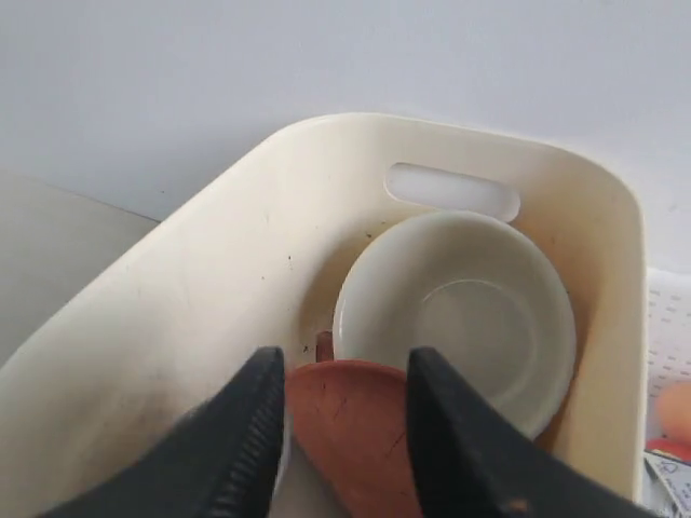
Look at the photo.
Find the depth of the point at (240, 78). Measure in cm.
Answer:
32.5 centimetres
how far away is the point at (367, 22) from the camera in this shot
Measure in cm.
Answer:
26.7 centimetres
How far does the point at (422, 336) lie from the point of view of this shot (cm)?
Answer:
31.3 centimetres
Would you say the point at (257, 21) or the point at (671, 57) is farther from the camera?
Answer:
the point at (257, 21)
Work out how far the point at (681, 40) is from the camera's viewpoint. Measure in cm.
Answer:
21.2 centimetres
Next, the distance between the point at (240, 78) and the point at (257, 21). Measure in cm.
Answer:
4.0 centimetres
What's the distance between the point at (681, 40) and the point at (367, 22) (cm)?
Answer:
13.7 centimetres
